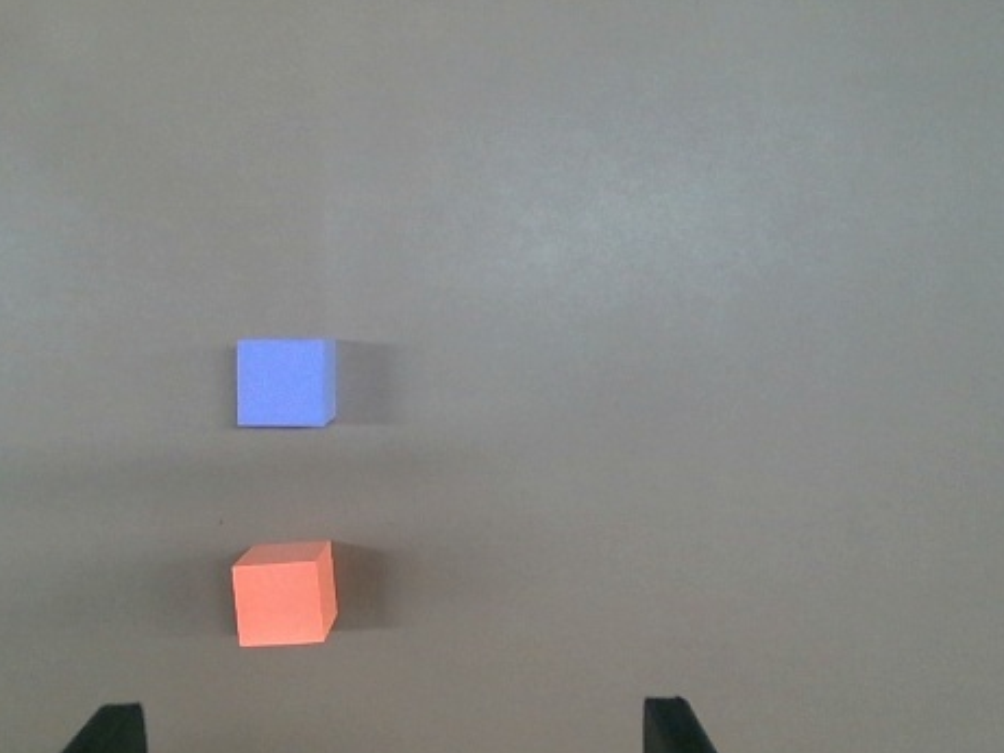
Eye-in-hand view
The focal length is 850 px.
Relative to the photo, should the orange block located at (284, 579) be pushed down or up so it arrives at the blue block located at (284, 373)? up
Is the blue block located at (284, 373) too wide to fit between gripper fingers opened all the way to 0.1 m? No
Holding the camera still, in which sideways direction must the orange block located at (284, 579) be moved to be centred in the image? right
